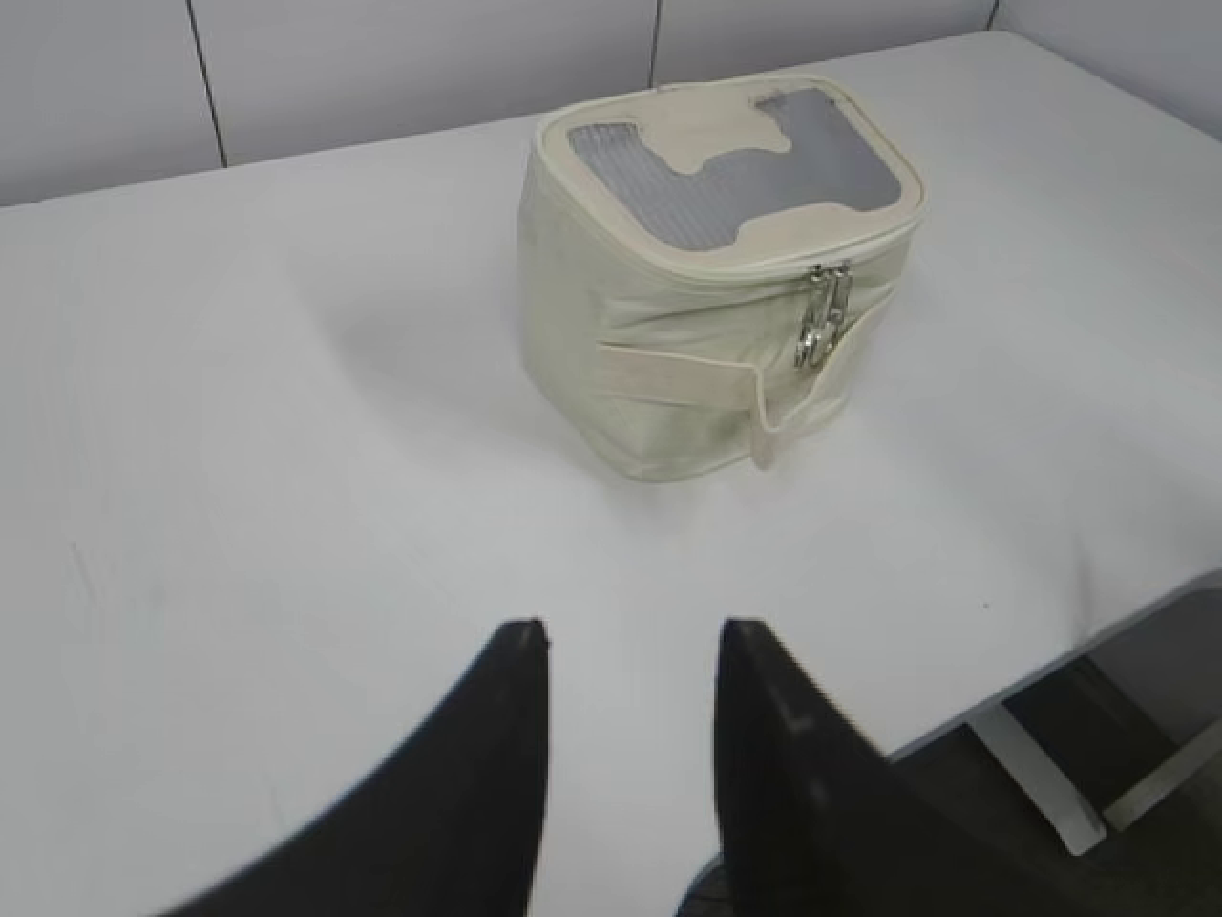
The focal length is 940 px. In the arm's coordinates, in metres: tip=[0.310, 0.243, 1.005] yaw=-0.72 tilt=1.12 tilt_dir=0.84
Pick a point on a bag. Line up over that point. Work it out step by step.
Bag: pixel (715, 230)
Spot straight below the gripper: below the image
Error right in the image ≈ 0.049 m
Error up in the image ≈ 0.316 m
Image right, in the arm's axes = (cos(yaw), sin(yaw)) = (cos(-0.72), sin(-0.72)) = (0.752, -0.659)
Image up, in the arm's axes = (-sin(yaw), cos(yaw)) = (0.659, 0.752)
Move = error right · image right + error up · image up = 0.049 · (0.752, -0.659) + 0.316 · (0.659, 0.752) = (0.245, 0.205) m
Goal = tip + move = (0.310, 0.243) + (0.245, 0.205) = (0.555, 0.448) m
Length of the move = √(0.245² + 0.205²) = 0.319 m
Already lined up (within 0.02 m)? 0.319 ≥ 0.02, so no
